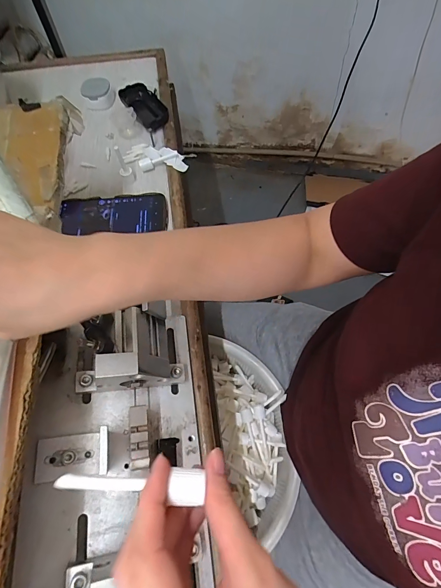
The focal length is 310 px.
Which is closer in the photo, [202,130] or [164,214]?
[164,214]

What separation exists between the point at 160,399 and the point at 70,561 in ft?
0.481

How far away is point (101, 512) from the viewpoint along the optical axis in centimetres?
28.1

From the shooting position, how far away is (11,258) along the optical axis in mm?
171

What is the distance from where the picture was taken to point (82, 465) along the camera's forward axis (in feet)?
0.939

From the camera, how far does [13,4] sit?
1.021 m

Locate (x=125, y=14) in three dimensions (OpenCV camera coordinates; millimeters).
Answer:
(-318, -936, 1046)

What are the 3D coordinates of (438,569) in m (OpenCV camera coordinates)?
(0.126, 0.159, 0.180)

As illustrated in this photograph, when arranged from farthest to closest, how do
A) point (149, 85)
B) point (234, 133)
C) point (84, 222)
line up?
point (234, 133) > point (149, 85) > point (84, 222)

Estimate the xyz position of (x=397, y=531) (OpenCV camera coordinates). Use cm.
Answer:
(11.6, 15.5, 20.4)

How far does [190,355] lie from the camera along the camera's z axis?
0.373 m

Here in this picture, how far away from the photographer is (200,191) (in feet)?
4.703

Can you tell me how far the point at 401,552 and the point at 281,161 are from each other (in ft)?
5.164

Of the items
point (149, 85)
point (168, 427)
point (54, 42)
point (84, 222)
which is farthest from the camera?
point (54, 42)

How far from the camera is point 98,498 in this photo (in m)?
0.284

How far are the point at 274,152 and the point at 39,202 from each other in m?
1.396

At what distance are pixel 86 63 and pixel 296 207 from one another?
101.1cm

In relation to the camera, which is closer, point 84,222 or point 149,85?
point 84,222

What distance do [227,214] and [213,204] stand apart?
0.081m

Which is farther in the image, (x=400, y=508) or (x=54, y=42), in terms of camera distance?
(x=54, y=42)

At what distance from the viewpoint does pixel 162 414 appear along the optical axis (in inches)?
13.07

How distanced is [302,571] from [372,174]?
1.574 meters

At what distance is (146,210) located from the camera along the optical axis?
472 millimetres
